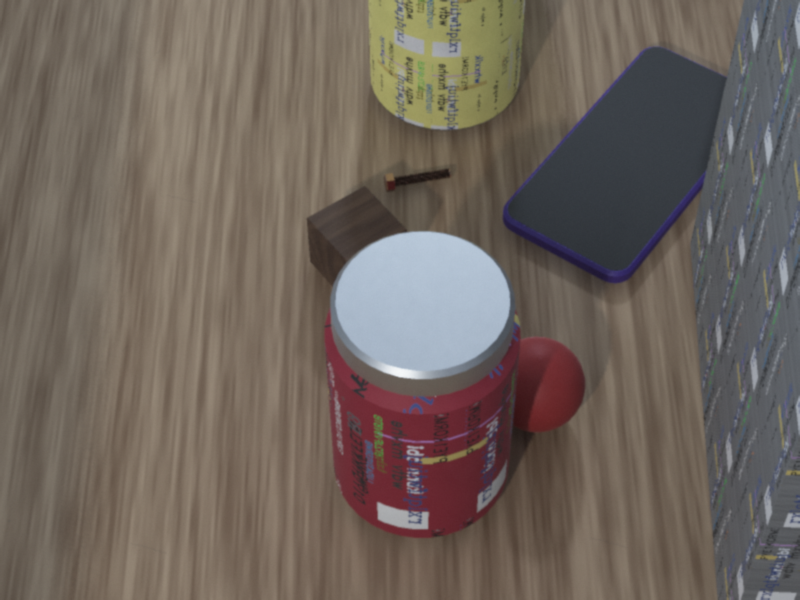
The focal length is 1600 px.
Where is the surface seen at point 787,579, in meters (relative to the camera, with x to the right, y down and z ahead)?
(0.137, 0.099, 0.567)

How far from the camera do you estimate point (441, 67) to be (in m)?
0.744

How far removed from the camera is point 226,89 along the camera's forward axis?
0.801 m

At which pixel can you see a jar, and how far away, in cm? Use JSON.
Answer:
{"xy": [422, 382], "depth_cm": 55.8}

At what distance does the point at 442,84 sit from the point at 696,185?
0.420 feet

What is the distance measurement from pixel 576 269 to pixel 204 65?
223 mm

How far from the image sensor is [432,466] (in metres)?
0.597

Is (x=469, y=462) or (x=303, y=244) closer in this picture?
(x=469, y=462)

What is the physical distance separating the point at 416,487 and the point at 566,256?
16.6 centimetres

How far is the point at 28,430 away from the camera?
68.0 cm

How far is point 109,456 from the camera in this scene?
2.205 ft

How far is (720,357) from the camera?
64.4 centimetres

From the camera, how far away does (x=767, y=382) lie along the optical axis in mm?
546

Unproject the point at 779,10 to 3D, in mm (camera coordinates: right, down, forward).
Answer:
(130, -99, 549)

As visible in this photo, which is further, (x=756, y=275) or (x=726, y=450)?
(x=726, y=450)

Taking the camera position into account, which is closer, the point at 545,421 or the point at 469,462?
the point at 469,462

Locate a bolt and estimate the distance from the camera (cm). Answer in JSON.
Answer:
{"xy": [414, 178], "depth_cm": 75.7}

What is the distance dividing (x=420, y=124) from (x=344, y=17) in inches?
3.58

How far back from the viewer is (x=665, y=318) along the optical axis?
2.342ft
